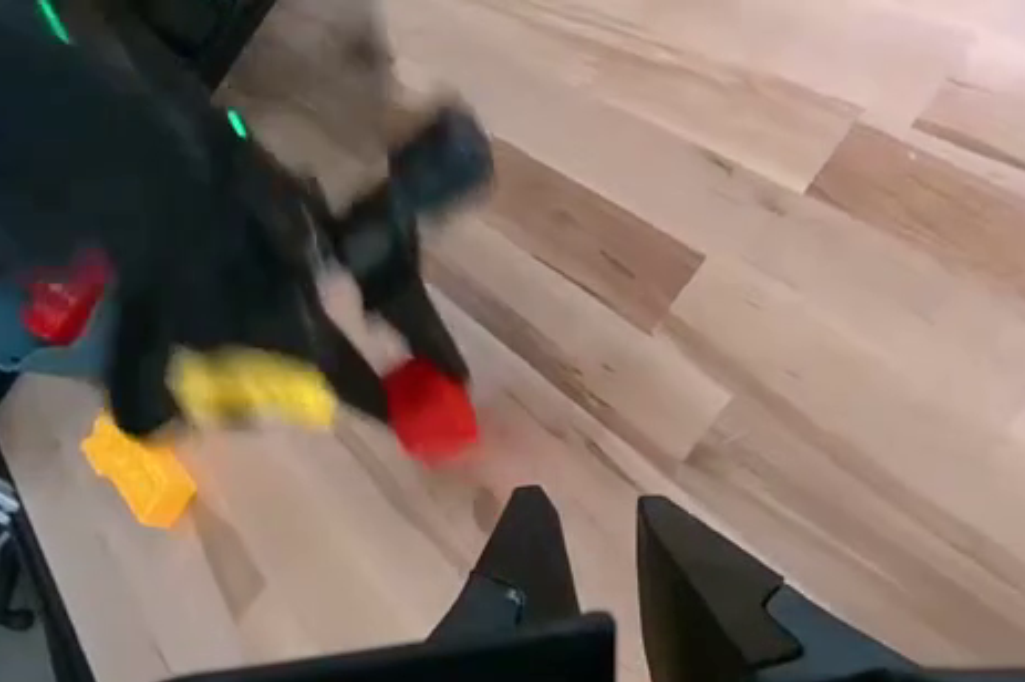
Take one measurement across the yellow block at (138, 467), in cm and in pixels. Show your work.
Actual span ≈ 3.4 cm
Endpoints: (117, 489), (158, 448)
Apparent span = √((158 - 117)² + (489 - 448)²) = 58 px
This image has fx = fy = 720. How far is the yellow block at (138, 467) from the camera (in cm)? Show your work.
Depth = focal length × actual span / apparent span = 720 × 3.4 / 58 = 42.2 cm
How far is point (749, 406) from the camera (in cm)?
29.3
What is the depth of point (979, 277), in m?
0.27
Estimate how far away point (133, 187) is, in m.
0.17
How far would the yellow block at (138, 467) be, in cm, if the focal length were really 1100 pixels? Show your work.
Depth = focal length × actual span / apparent span = 1100 × 3.4 / 58 = 64.5 cm
